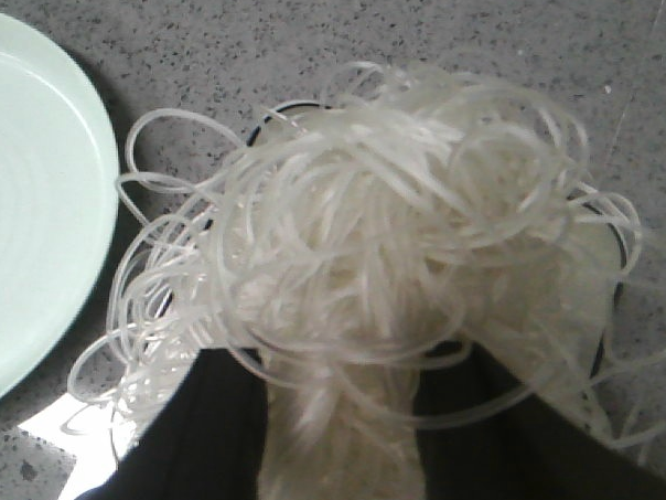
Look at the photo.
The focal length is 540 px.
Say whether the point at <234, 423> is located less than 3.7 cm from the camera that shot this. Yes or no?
no
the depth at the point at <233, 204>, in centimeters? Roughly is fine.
Close to 13 cm.
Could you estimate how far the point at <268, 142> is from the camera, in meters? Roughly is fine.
About 0.14 m.
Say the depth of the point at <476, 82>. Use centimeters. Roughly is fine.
Estimated at 23 cm.
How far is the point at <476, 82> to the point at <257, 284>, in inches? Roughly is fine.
Somewhere around 6 in.
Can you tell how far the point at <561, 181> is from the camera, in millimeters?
The depth is 167 mm.
